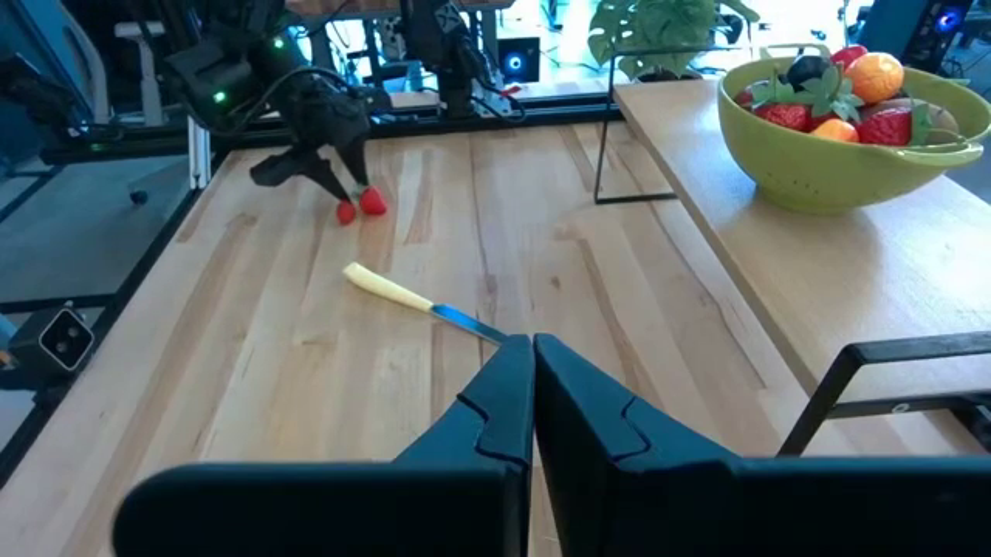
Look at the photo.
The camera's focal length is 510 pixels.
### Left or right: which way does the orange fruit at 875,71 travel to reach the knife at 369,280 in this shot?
left

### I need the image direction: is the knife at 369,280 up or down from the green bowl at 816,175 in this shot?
down

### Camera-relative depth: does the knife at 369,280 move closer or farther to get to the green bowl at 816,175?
closer

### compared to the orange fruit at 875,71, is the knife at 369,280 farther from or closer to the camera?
farther

